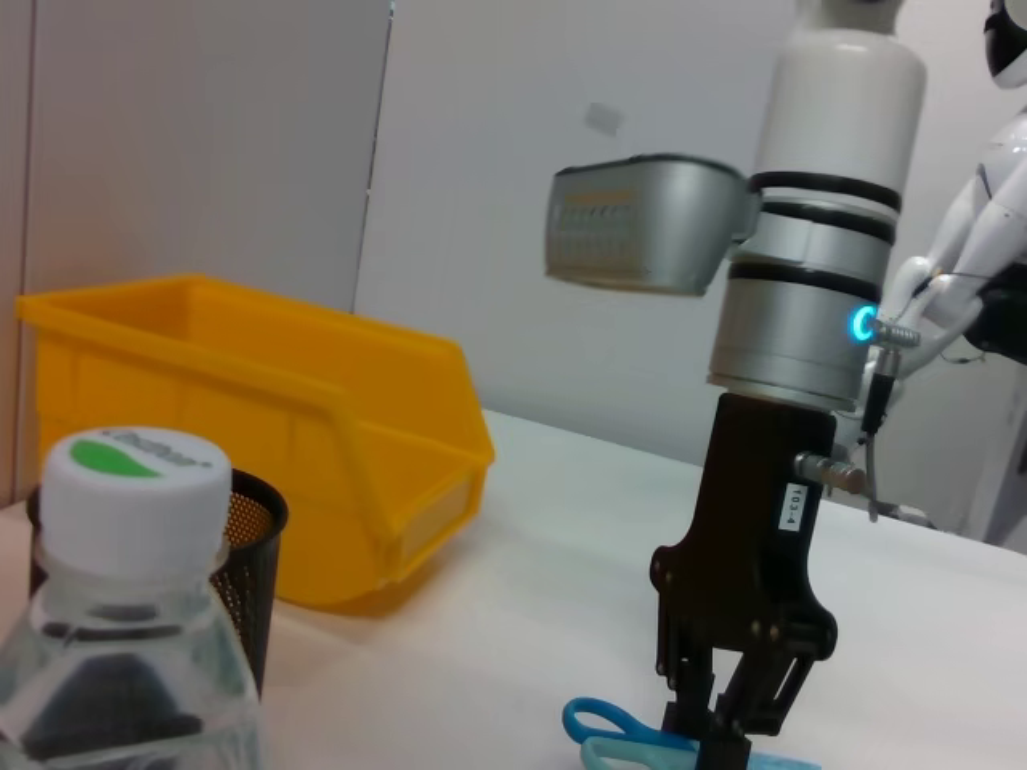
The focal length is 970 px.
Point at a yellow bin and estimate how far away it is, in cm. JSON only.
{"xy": [347, 409], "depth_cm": 43.7}
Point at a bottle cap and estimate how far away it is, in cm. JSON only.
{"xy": [133, 498], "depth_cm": 16.6}
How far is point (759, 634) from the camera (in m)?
0.341
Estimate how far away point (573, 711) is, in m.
0.419
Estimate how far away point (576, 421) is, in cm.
88.1
